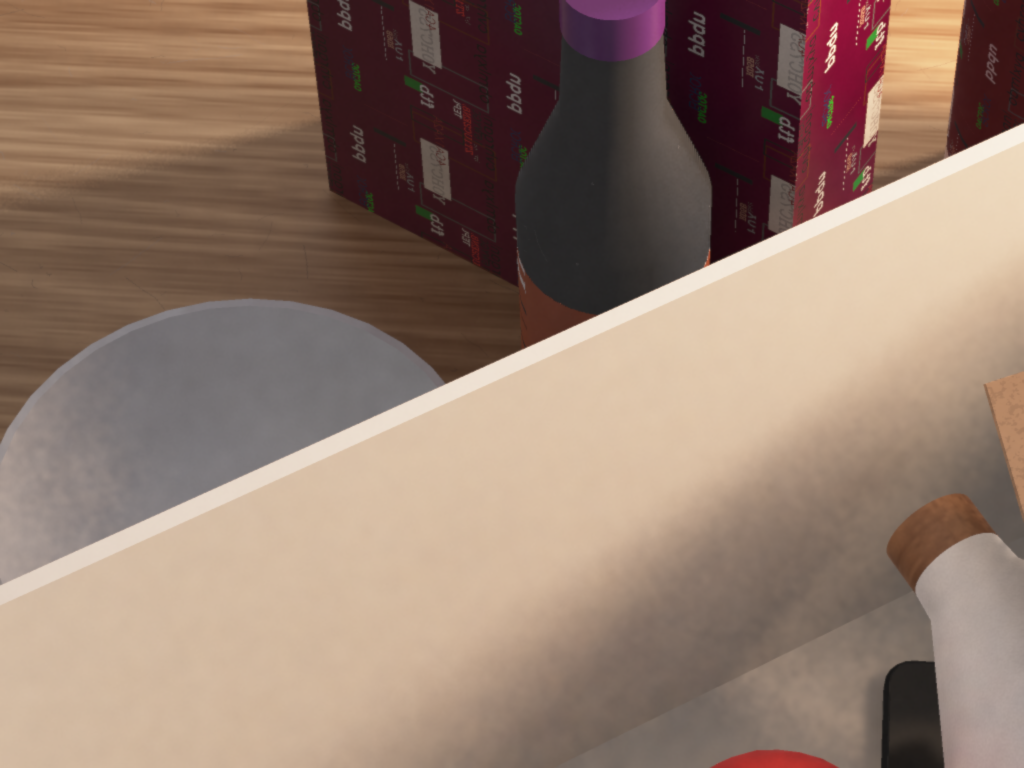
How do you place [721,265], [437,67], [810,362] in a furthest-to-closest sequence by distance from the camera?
[437,67] > [810,362] > [721,265]

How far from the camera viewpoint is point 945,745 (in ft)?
2.883

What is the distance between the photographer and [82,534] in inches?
40.08

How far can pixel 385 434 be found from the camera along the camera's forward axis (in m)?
0.787

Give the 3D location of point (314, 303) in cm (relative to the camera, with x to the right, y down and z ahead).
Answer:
(-7.0, -2.9, 108.9)

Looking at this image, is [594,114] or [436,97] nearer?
[594,114]

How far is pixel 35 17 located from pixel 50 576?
45.7 cm

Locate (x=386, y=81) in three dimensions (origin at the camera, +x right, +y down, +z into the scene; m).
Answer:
(-0.043, -0.103, 1.043)

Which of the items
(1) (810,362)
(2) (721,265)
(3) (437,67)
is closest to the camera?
(2) (721,265)

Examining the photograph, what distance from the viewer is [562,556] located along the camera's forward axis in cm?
87.8

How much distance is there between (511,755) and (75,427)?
0.190 meters

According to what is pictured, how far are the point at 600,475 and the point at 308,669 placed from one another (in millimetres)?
98

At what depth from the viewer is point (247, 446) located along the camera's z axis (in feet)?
3.425

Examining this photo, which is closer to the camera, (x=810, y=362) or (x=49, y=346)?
(x=810, y=362)

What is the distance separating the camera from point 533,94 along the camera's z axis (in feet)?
3.273

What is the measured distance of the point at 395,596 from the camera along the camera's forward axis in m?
0.848

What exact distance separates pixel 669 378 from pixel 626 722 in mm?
177

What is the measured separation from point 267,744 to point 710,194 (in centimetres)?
21.5

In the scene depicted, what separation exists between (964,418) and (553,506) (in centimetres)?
15.3

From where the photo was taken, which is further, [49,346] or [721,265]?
[49,346]

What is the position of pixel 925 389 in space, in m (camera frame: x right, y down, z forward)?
(0.123, 0.002, 0.911)

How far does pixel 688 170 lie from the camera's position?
91.7 cm

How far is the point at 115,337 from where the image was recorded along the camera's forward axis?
102.5 centimetres
